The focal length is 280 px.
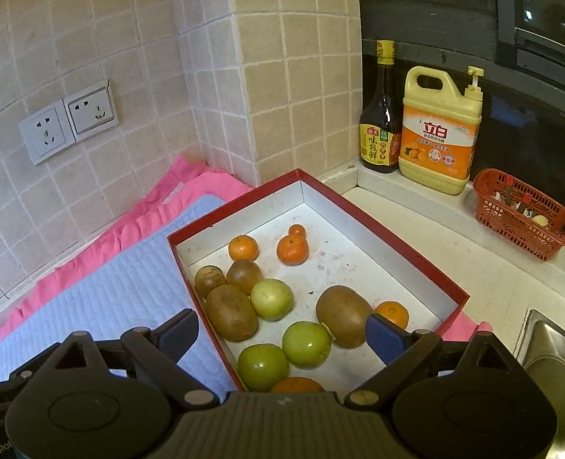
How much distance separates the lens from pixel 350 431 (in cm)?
4.3

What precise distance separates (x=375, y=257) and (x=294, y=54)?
31.8 centimetres

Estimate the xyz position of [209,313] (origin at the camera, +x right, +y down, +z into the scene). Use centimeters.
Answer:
(-8.0, 9.1, 29.1)

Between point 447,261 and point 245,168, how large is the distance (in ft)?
1.21

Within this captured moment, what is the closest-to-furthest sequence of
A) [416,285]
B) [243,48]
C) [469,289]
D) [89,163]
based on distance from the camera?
[416,285] → [243,48] → [469,289] → [89,163]

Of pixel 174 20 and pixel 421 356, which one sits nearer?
pixel 421 356

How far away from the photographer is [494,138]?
39.0cm

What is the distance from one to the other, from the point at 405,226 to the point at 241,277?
0.32 m

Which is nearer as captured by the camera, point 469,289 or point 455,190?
point 469,289

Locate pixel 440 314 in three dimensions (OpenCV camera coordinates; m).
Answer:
(0.177, 0.093, 0.270)

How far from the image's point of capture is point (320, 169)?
521 mm

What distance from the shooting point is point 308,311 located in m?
0.32

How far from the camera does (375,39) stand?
0.44m

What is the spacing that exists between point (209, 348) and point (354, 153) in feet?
1.54

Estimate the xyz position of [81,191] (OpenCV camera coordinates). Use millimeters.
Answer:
(-365, -75, 415)

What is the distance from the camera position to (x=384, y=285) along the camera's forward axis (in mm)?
323

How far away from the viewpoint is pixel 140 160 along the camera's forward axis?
0.47 metres

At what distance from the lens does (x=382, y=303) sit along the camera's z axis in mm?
284

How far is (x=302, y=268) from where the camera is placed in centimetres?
36.7

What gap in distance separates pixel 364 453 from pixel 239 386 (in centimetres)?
20.7

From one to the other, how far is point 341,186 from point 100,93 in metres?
0.50

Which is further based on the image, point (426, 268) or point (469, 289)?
point (469, 289)

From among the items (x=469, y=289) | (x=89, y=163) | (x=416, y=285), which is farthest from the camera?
(x=89, y=163)
